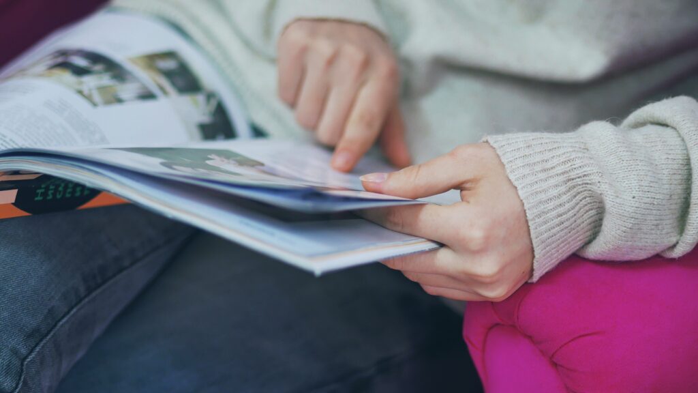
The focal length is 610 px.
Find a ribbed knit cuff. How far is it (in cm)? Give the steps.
Location: (553, 192)
Edges: (535, 134), (570, 254)
Span in pixels = √((570 − 535)² + (254 − 134)²) = 125 px
Real span ≈ 8.0 cm
Distance = focal length × real span / span in pixels = 610 × 8.0 / 125 = 39.0 cm
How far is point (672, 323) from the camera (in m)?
0.38
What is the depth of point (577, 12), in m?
0.54
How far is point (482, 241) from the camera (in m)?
0.36
